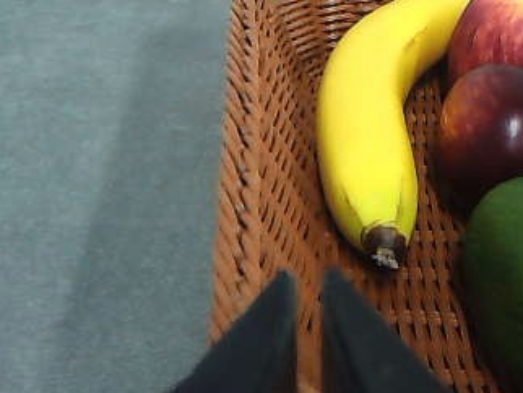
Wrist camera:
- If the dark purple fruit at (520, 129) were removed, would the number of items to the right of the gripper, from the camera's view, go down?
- yes
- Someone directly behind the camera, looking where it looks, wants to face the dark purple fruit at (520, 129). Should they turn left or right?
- right
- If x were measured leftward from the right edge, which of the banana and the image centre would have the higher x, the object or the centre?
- the centre
